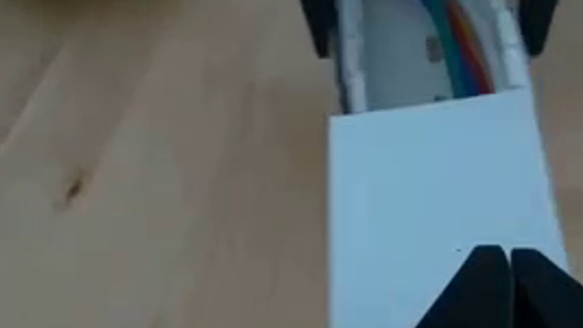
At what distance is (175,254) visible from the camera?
0.752ft

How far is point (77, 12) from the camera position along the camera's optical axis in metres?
0.313

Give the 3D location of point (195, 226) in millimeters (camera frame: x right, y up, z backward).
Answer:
(-28, -19, -233)

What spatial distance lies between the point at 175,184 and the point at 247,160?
24mm

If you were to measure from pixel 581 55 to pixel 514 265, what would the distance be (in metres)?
0.156

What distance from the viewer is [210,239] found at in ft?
0.750

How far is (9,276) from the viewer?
0.797 ft

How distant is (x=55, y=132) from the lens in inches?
10.85

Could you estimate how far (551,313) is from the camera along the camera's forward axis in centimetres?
7.8

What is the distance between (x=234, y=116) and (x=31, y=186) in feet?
0.235

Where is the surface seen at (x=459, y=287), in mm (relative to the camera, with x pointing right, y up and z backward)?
(21, -15, -87)

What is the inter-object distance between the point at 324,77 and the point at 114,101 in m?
0.078

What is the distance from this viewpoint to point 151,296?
0.223 metres

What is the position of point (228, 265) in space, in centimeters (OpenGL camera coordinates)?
(-1.8, -3.0, -22.1)

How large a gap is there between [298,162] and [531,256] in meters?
0.143

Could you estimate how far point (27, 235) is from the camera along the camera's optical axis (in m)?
0.251

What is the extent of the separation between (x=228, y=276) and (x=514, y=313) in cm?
14.4

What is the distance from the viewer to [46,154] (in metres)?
0.270
